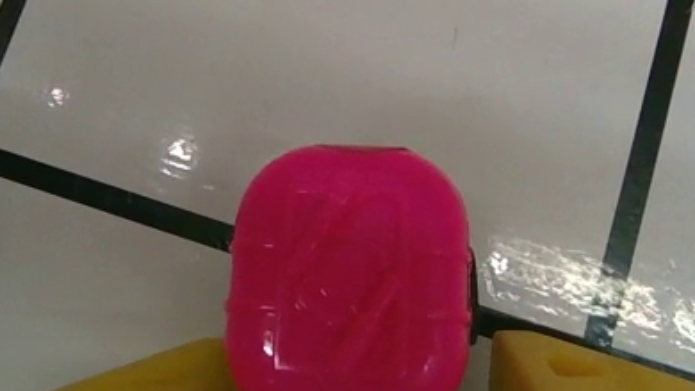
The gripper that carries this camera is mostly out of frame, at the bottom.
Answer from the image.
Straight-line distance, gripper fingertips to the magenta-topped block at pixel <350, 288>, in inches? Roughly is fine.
1 inch.
